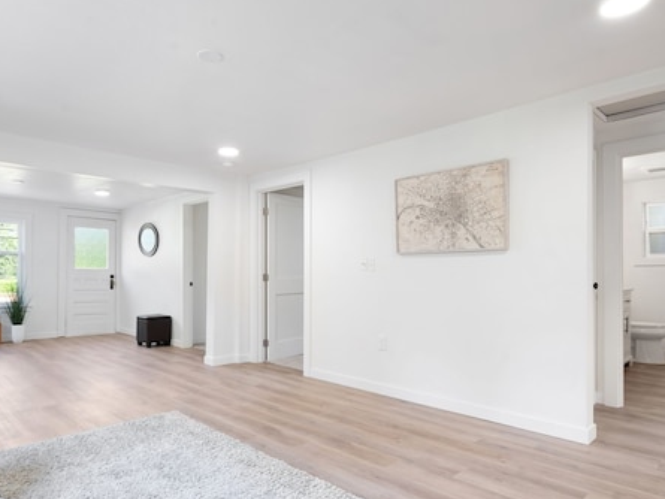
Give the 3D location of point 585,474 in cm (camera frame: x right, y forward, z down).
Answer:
(135, 240, 122)

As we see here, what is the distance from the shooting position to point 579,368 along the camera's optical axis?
2.90 metres

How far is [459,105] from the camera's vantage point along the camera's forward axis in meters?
3.21

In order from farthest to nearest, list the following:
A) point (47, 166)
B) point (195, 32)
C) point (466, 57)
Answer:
1. point (47, 166)
2. point (466, 57)
3. point (195, 32)

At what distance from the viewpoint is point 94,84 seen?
266 cm

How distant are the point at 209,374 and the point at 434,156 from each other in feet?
10.3

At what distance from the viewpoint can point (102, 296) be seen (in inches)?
298

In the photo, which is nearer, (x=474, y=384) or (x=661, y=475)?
(x=661, y=475)

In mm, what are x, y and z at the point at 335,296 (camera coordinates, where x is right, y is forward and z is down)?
(16, 4381, 483)

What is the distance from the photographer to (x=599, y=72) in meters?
2.77

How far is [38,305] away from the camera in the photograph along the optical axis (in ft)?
22.5

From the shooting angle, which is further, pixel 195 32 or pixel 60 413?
pixel 60 413

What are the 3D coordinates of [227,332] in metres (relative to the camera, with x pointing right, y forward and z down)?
(-1.30, 5.21, 1.03)

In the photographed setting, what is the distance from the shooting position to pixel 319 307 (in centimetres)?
452

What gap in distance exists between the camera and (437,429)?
303 cm

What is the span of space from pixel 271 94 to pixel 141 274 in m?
5.36

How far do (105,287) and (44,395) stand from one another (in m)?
4.38

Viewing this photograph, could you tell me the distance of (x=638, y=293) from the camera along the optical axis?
619 cm

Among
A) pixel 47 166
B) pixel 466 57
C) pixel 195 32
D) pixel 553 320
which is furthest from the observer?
pixel 47 166

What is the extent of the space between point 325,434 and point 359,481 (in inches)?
27.7

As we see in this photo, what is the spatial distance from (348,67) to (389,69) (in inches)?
9.3

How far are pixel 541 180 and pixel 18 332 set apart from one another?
741cm

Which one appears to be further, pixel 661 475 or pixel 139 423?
pixel 139 423
